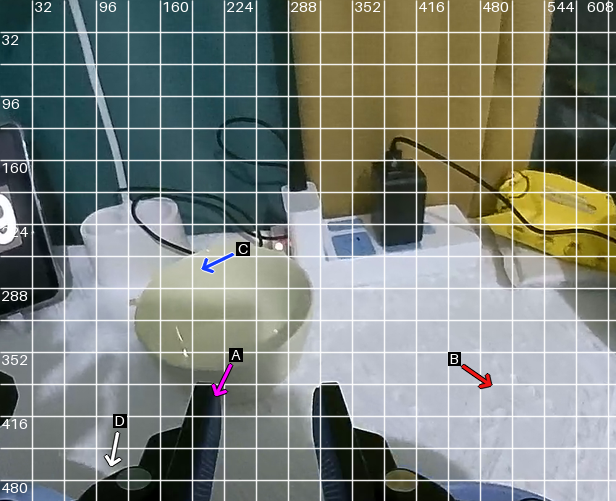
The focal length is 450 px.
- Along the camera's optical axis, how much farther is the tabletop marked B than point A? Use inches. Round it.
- 7 inches.
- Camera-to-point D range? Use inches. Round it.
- 10 inches.
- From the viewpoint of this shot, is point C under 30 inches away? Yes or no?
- Yes.
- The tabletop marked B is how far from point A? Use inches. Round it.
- 10 inches.
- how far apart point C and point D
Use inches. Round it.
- 6 inches.
